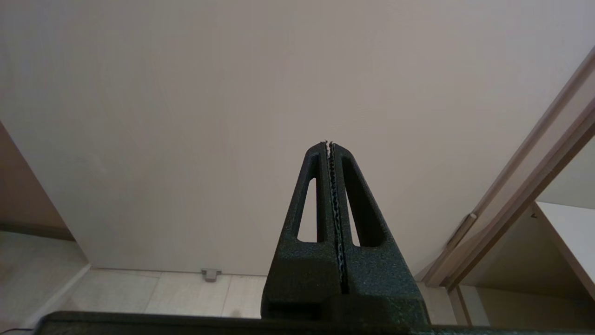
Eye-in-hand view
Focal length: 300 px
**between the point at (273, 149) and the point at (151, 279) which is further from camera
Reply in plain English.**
the point at (151, 279)

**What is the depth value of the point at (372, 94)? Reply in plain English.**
It's 48.9 centimeters away.

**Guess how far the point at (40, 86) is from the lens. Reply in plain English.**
About 48.1 centimeters from the camera.

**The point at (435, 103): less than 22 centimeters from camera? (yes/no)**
No.

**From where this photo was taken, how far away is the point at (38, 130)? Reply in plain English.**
I'd say 53.9 centimeters.

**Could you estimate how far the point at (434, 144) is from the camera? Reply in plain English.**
Estimated at 55.6 centimeters.

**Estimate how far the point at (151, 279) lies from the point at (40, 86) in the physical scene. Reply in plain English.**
57.4 centimeters or so.

